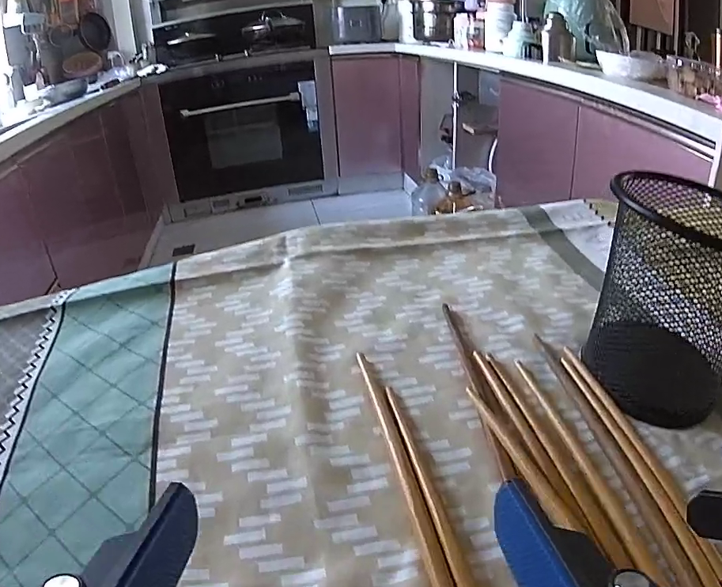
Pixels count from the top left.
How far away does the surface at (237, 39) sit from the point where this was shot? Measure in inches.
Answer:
It's roughly 91.9 inches from the lens.
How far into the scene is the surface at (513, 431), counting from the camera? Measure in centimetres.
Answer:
I'd say 20.7 centimetres.
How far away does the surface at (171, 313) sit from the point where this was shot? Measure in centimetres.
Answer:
Roughly 30.8 centimetres from the viewpoint.
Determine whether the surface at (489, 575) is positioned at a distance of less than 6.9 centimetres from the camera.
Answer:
no
